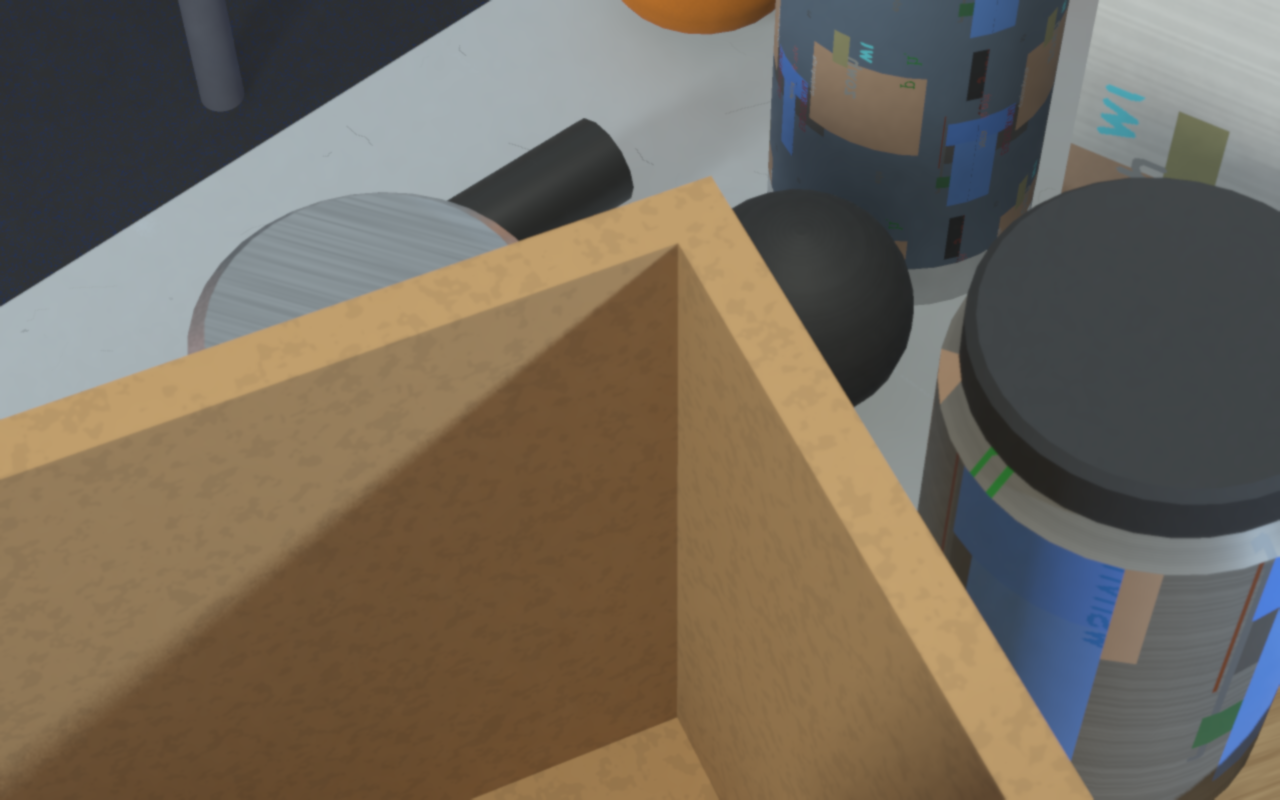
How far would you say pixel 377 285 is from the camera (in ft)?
1.59

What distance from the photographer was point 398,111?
663 millimetres

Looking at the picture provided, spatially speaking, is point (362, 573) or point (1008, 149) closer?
point (362, 573)

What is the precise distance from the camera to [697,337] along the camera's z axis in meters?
0.42

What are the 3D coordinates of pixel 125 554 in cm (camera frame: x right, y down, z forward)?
(-8.8, 2.6, 41.1)

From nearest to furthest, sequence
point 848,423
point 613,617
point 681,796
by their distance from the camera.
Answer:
1. point 848,423
2. point 613,617
3. point 681,796

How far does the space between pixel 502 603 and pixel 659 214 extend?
0.327ft

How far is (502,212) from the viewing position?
1.997 feet

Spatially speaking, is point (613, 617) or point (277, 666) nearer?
point (277, 666)

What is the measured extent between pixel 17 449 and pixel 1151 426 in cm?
19.6

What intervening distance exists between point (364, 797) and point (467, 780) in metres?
0.03

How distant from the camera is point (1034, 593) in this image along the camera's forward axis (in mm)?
455

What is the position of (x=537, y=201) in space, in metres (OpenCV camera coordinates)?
(-0.026, -0.050, 0.612)

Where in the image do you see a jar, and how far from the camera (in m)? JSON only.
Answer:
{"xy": [1123, 474], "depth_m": 0.424}

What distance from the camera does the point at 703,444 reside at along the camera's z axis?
440 mm

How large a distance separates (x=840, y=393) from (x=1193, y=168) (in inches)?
5.27

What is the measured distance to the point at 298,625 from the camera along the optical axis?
17.74 inches

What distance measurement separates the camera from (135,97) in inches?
61.18
